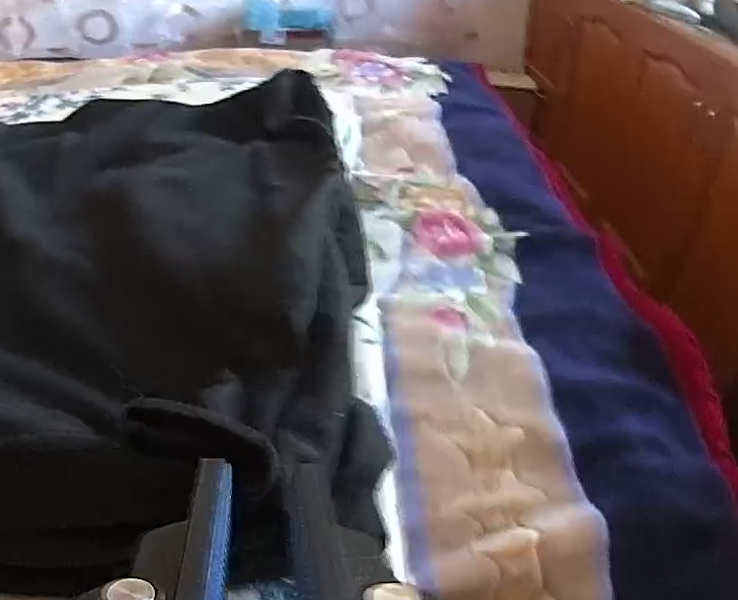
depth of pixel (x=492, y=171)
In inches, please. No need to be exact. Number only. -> 38
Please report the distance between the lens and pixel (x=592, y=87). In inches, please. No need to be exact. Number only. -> 65
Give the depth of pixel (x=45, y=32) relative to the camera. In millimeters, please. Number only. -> 1829
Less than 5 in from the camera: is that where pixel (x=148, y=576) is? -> yes
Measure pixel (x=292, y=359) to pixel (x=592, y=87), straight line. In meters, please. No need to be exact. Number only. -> 1.77
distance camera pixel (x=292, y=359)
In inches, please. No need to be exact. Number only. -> 7
